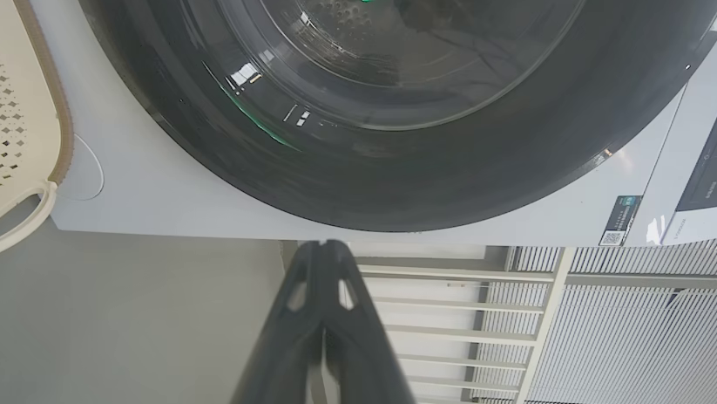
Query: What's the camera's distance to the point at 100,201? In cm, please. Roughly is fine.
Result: 48 cm from the camera.
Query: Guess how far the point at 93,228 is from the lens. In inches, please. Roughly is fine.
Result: It's about 20 in away.
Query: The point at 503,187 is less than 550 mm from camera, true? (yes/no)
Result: Yes
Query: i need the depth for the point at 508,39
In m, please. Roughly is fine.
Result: 0.33 m or so.
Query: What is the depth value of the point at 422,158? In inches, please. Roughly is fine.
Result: 14 in from the camera.
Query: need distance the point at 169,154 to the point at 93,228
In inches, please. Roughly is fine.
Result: Best guess: 7 in.
